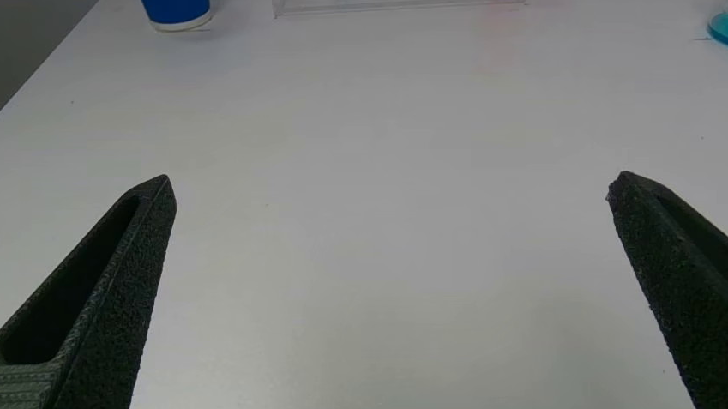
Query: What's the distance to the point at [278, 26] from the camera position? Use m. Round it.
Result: 0.51 m
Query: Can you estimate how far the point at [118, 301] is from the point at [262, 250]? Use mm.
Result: 205 mm
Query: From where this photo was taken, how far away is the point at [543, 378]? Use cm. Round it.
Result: 23 cm
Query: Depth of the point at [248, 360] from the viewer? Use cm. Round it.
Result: 24 cm
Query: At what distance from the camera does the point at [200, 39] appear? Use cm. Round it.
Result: 49 cm
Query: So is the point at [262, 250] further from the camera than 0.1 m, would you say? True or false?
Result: true
